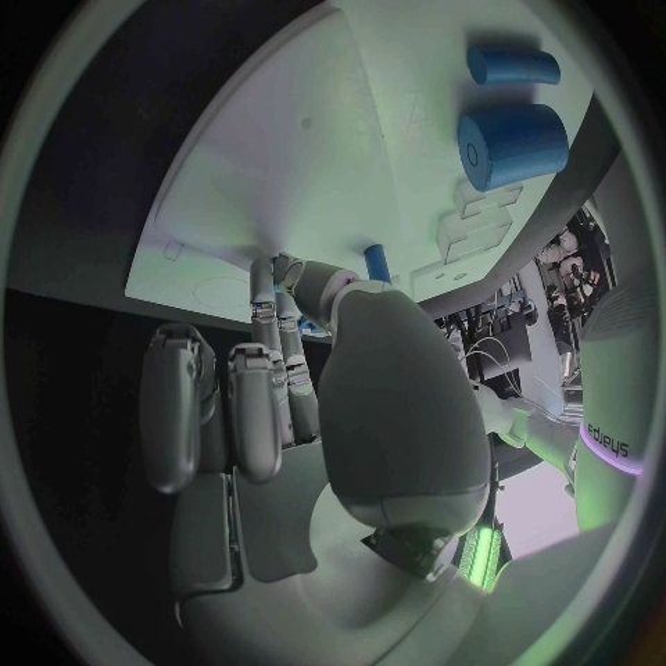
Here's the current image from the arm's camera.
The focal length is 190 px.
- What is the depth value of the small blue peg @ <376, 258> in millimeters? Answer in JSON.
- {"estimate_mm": 131}
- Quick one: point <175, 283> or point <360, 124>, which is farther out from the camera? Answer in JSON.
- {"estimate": "point <175, 283>"}
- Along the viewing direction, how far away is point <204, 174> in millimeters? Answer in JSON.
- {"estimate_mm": 60}
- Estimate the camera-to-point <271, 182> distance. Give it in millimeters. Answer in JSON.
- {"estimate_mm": 76}
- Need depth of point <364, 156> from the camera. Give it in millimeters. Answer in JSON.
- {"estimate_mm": 74}
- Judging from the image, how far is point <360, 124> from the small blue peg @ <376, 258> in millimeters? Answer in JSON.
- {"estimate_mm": 79}
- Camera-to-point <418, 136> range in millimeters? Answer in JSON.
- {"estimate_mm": 68}
